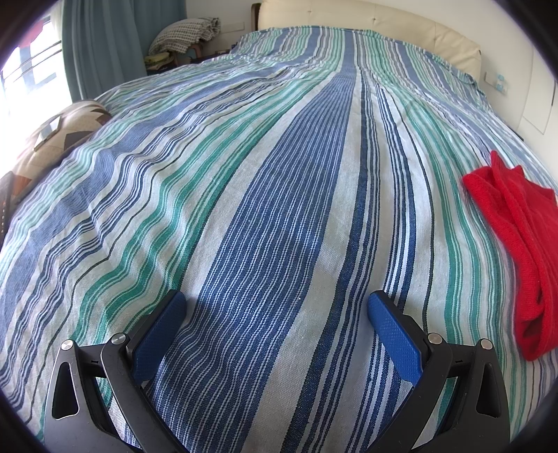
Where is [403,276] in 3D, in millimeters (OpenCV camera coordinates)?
(70, 25, 100)

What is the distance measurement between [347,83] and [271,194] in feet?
1.29

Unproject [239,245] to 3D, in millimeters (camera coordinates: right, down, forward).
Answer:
(-18, 8, 105)

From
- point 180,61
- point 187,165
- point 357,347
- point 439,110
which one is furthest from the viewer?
point 180,61

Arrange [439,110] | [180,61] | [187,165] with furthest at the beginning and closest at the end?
[180,61]
[439,110]
[187,165]

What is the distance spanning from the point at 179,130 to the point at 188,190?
0.11m

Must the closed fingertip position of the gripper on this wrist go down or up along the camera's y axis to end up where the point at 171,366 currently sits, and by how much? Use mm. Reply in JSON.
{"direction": "down", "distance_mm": 26}

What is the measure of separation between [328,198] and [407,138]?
0.15m

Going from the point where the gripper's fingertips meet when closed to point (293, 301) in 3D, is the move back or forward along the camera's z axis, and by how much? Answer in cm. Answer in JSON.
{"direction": "back", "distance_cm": 4.1}

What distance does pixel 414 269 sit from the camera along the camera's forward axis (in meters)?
0.10

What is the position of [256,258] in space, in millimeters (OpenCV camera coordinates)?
(-9, 13, 101)

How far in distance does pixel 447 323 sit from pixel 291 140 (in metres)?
0.17

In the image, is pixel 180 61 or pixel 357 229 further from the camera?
pixel 180 61

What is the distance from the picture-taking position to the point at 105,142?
19.6 centimetres

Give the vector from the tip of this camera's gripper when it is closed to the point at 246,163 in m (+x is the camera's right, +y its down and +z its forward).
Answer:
(-0.020, -0.081, 0.011)

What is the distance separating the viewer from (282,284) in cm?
9.4

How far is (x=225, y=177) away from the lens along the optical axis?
133 mm

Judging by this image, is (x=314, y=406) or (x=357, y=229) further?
(x=357, y=229)

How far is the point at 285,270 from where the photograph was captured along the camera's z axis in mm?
98

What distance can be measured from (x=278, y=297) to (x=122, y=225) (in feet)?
0.37

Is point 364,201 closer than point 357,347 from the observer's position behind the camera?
No

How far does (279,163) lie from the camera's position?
141 millimetres

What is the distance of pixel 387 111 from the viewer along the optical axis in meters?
0.24

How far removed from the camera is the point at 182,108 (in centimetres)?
23.5

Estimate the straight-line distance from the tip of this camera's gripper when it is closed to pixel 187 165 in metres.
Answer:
0.11

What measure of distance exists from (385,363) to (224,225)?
0.10 meters

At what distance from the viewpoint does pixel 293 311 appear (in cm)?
8.7
